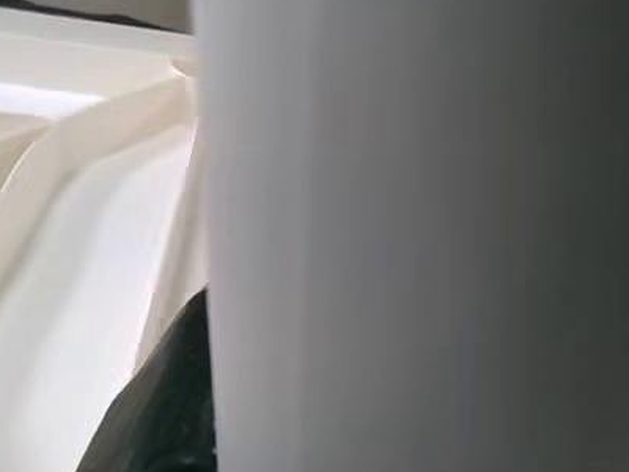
**Question:** What's the camera depth reading for the white leg at (508, 217)? Tell me briefly.
**Answer:** Its depth is about 5.6 centimeters.

**Question:** What's the camera depth reading for the point at (282, 191)? Tell me briefly.
**Answer:** Its depth is about 6.2 centimeters.

**Question:** What's the camera depth reading for the point at (507, 401)? Tell me briefly.
**Answer:** Its depth is about 6.1 centimeters.

**Question:** What's the camera depth reading for the point at (604, 419)? Tell me briefly.
**Answer:** Its depth is about 6.0 centimeters.

**Question:** What's the camera depth reading for the point at (466, 343)? Tell me briefly.
**Answer:** Its depth is about 6.0 centimeters.

**Question:** What's the camera depth reading for the point at (260, 19)? Tell me briefly.
**Answer:** Its depth is about 5.6 centimeters.

**Question:** The point at (571, 3) — depth? Tell me briefly.
**Answer:** I'd estimate 5.0 centimeters.

